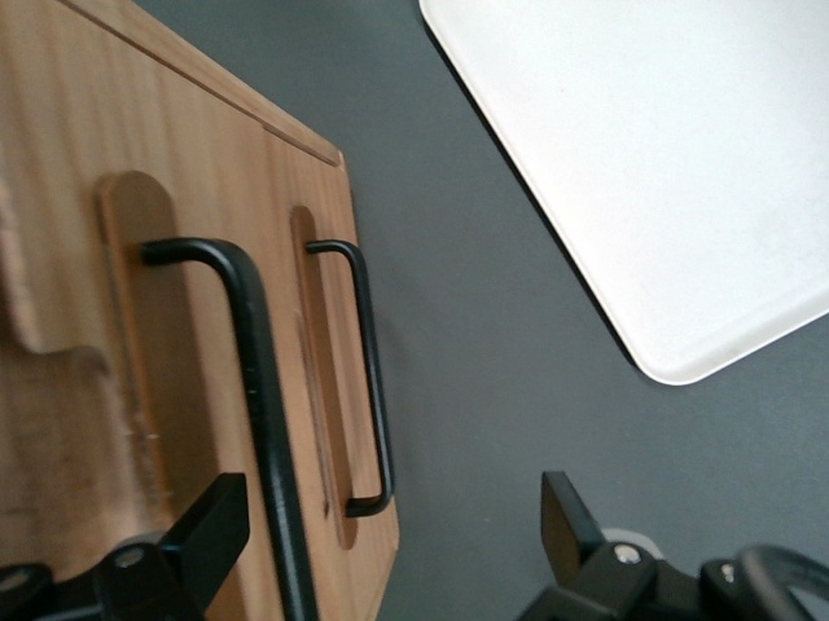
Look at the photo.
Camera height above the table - 409 millimetres
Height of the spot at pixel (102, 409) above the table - 299 millimetres
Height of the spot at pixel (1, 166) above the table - 313 millimetres
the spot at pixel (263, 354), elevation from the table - 279 millimetres
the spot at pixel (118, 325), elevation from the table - 291 millimetres
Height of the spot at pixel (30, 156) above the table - 305 millimetres
